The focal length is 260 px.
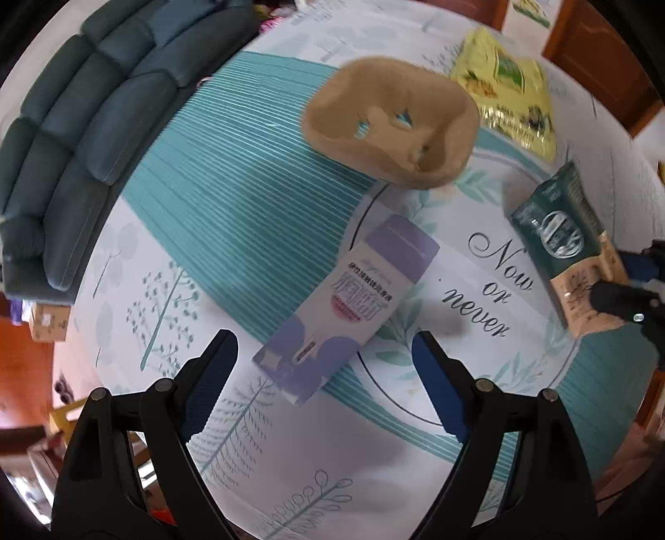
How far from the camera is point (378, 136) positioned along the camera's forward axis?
0.555 ft

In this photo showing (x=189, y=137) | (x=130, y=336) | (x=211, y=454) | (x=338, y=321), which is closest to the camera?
(x=338, y=321)

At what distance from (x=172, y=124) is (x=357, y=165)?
0.237m

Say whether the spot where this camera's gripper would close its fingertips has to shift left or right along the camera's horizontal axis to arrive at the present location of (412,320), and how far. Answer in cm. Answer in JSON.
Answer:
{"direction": "right", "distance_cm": 5.2}

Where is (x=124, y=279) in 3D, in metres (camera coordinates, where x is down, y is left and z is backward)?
(0.017, 0.198, -0.193)

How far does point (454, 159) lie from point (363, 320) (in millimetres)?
96

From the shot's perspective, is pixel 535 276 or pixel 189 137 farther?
pixel 189 137

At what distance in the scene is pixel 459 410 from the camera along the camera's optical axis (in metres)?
0.064

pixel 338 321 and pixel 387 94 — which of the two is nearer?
pixel 338 321

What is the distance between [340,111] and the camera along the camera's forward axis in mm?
149

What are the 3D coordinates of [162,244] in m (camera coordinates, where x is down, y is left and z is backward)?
(-0.015, 0.143, -0.190)

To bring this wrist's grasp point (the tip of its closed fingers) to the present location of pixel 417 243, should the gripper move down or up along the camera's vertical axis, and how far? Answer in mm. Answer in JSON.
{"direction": "up", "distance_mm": 44}

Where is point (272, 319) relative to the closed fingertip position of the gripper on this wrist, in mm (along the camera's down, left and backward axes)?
(2, 35, -31)

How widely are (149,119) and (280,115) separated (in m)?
1.141

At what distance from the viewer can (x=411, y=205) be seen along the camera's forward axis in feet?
0.523

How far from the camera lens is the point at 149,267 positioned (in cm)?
18.9

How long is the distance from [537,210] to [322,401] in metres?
0.185

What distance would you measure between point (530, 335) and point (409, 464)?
120 mm

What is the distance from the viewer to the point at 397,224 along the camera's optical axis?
13.1 cm

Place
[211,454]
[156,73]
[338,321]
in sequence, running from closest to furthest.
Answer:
[338,321]
[211,454]
[156,73]

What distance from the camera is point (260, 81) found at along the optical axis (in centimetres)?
21.1

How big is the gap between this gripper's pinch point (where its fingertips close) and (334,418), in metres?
0.067

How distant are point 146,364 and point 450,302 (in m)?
0.246

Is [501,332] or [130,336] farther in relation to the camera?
[130,336]

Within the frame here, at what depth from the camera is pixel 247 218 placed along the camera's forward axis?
178 mm

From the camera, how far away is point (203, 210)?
0.188 m

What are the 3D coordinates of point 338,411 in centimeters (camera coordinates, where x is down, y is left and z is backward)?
(9.4, -0.8, -14.2)
